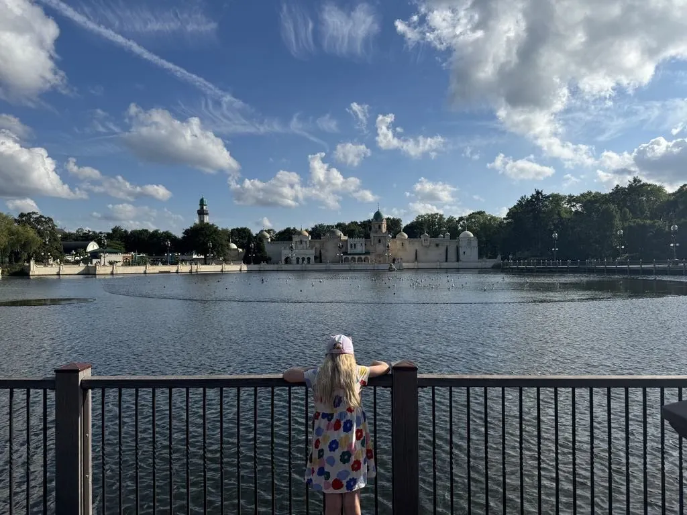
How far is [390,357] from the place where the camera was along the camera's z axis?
627 inches

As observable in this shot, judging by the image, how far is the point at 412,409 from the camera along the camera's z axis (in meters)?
4.13

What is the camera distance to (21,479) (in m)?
8.10

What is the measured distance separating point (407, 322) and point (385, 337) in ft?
15.4

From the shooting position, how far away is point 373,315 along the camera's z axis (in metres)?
27.8

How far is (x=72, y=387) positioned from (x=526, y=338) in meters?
17.8

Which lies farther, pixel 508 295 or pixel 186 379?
pixel 508 295

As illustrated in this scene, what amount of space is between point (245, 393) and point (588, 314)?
21.0 meters

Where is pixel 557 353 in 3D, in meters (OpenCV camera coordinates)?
(6.91, 3.09, 16.53)

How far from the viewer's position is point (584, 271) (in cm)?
7606

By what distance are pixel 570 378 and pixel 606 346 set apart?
15.4 meters

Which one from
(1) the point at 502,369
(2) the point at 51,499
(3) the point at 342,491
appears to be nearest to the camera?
(3) the point at 342,491

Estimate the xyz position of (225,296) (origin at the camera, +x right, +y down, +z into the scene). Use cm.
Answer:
(-971, 318, 4212)

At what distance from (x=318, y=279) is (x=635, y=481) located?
61.3 m

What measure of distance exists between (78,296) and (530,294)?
36.1 m

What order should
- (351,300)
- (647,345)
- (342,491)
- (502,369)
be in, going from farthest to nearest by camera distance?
1. (351,300)
2. (647,345)
3. (502,369)
4. (342,491)

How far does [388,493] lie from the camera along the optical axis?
7699mm

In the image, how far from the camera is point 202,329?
22.8 metres

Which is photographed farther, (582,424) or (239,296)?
(239,296)

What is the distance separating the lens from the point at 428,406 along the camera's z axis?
10.9 metres

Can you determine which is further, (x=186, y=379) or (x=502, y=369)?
(x=502, y=369)

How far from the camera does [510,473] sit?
811cm

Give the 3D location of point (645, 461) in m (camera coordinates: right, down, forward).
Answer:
(2.66, 1.80, 4.51)
